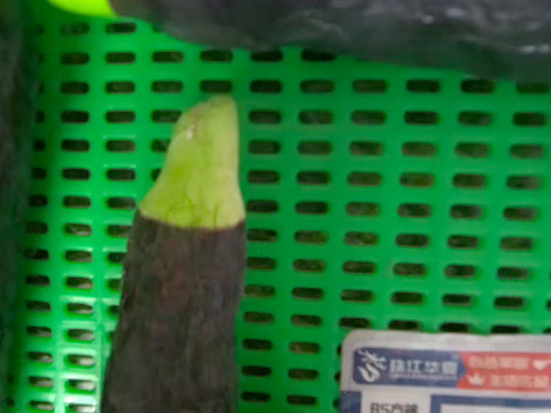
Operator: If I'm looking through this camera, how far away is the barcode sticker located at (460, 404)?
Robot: Roughly 4.0 in.
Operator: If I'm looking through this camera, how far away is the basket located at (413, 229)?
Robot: Roughly 3.9 in.
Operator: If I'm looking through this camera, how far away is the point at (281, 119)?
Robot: Roughly 3.6 in.
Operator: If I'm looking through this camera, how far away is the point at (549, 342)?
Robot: Roughly 4.1 in.
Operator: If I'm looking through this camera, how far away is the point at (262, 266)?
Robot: Roughly 3.8 in.
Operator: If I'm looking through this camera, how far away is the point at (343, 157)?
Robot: Roughly 3.7 in.
